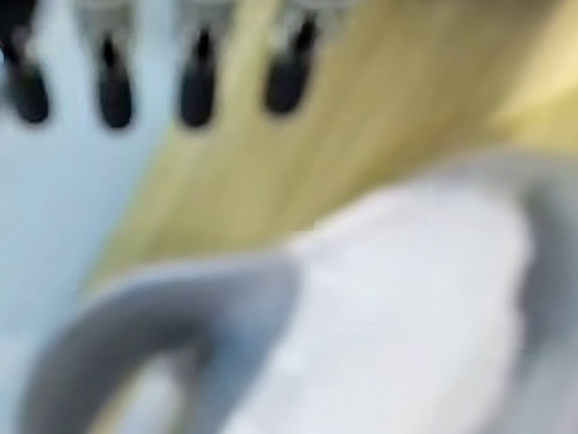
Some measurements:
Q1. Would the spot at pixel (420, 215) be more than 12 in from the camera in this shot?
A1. nope

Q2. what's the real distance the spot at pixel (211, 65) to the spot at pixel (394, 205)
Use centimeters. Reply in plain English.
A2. The estimated distance from the spot at pixel (394, 205) to the spot at pixel (211, 65) is 6.9 cm.

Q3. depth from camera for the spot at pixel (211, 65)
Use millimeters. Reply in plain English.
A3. Relative to the camera, the spot at pixel (211, 65) sits at a depth of 133 mm.

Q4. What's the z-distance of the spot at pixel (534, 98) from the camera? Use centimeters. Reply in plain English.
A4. Along the camera's viewing axis, the spot at pixel (534, 98) is 22.2 cm out.

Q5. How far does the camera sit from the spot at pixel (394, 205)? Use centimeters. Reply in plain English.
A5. The spot at pixel (394, 205) appears at a camera distance of 17.4 cm.

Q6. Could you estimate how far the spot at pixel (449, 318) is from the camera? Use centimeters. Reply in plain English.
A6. The camera sees the spot at pixel (449, 318) at a depth of 15.0 cm.

